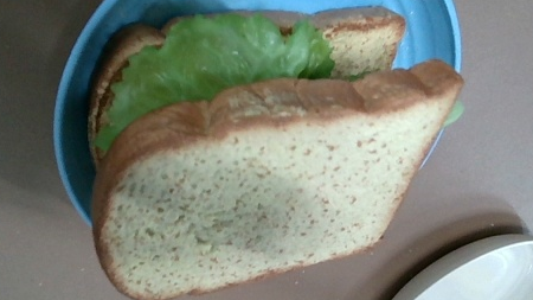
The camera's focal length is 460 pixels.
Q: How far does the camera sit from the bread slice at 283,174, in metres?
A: 0.165 m
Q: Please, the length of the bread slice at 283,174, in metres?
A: 0.132 m
